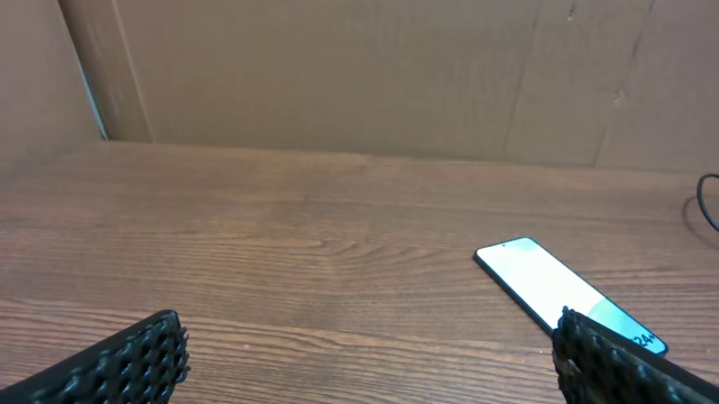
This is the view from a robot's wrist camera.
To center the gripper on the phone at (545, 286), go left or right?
Right
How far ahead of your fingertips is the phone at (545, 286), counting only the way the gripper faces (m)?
0.199 m
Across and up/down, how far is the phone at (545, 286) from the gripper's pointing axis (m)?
Right: 0.173 m, then down: 0.147 m
